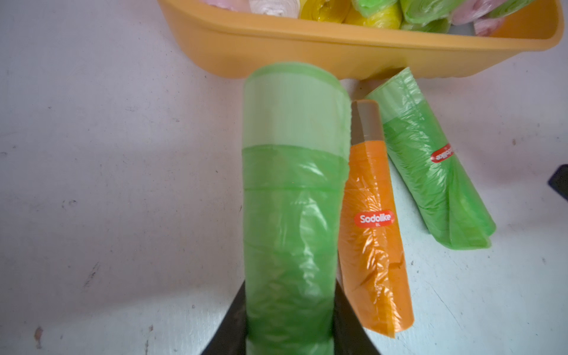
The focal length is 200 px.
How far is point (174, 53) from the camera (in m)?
0.152
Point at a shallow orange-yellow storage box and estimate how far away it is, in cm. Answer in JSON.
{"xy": [231, 42], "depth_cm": 10.5}
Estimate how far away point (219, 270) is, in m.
0.140
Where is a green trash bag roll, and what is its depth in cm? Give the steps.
Pixel: (460, 223)
Endpoints: (383, 84), (473, 248)
Apparent size = √((473 - 383)² + (248 - 84)²) = 187 px
Actual size ≈ 13.8 cm
Distance from the camera = focal length × actual size / apparent size = 200 × 13.8 / 187 = 14.8 cm
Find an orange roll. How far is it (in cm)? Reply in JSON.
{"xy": [371, 252], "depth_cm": 13.3}
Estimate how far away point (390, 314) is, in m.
0.130
